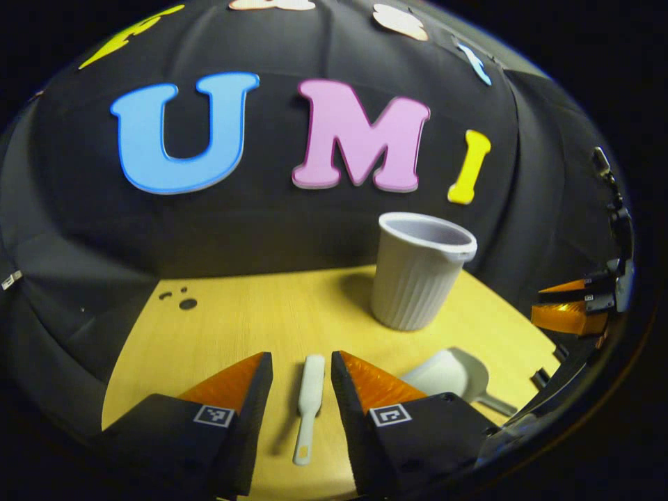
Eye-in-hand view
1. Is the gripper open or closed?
The gripper is open.
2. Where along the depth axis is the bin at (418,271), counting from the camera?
0.38m.
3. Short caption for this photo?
Gripper over a wooden tabletop
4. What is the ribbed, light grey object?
It is a cup-like container with a small spout.
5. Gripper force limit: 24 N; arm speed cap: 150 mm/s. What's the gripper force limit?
24 N
